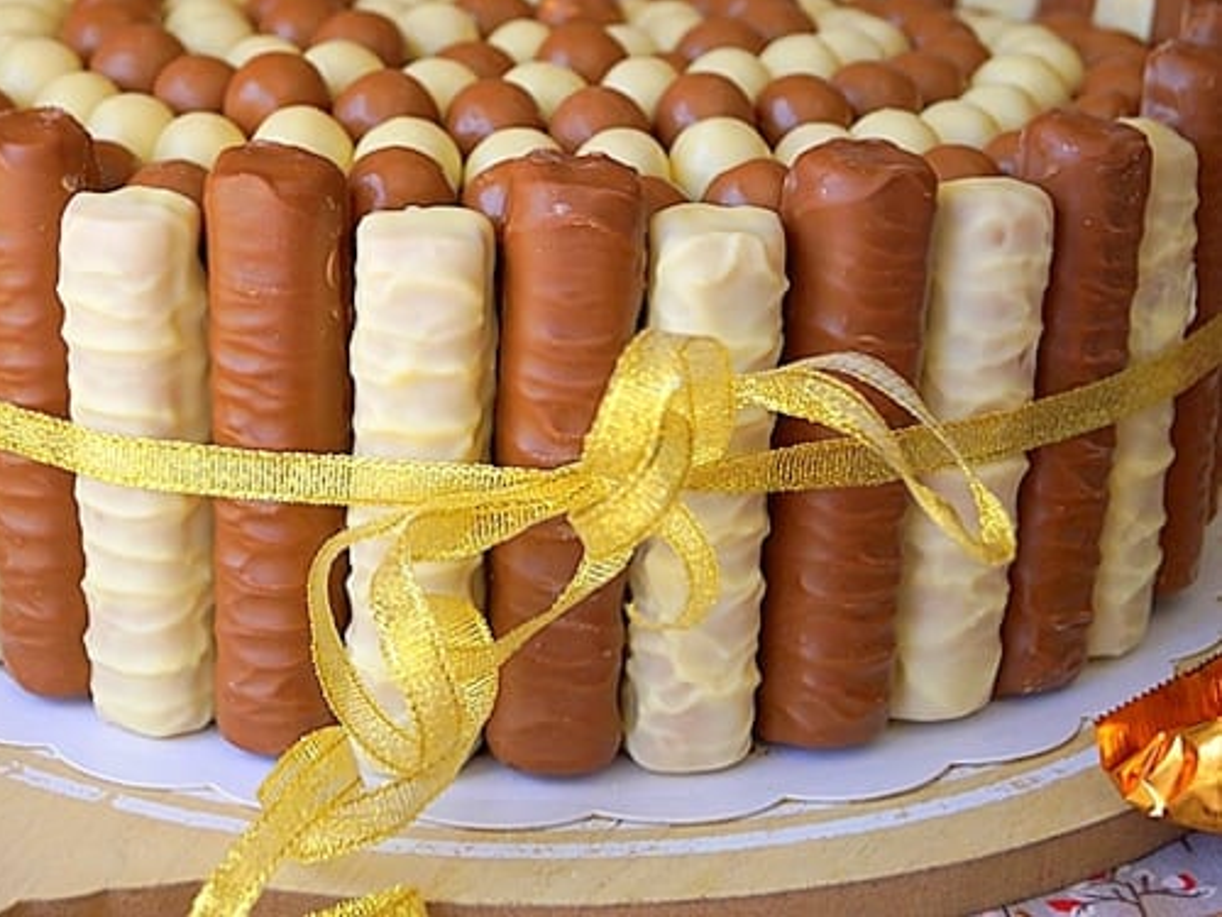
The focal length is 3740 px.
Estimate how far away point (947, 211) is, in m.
0.60
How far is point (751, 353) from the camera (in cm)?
58.9
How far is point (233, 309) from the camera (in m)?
0.59
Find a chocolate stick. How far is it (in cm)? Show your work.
Pixel: (548, 429)
Opposite edges: (548, 771), (573, 160)
Size in pixels = √((573 − 548)² + (771 − 160)²) = 612 px
Real size ≈ 9.6 cm
Depth = focal length × real size / size in pixels = 3740 × 9.6 / 612 = 58.7 cm
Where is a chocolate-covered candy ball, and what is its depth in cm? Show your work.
Pixel: (592, 116)
Opposite edges: (551, 125), (636, 106)
Size in pixels = √((636 − 551)² + (125 − 106)²) = 87 px
Real size ≈ 1.5 cm
Depth = focal length × real size / size in pixels = 3740 × 1.5 / 87 = 64.5 cm
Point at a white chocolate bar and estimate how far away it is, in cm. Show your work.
Pixel: (722, 649)
Opposite edges: (687, 771), (727, 209)
Size in pixels = √((727 − 687)² + (771 − 209)²) = 563 px
Real size ≈ 9.1 cm
Depth = focal length × real size / size in pixels = 3740 × 9.1 / 563 = 60.5 cm
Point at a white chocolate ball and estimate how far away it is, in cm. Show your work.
Pixel: (712, 152)
Opposite edges: (670, 174), (756, 130)
Size in pixels = √((756 − 670)² + (174 − 130)²) = 97 px
Real size ≈ 1.6 cm
Depth = focal length × real size / size in pixels = 3740 × 1.6 / 97 = 61.7 cm
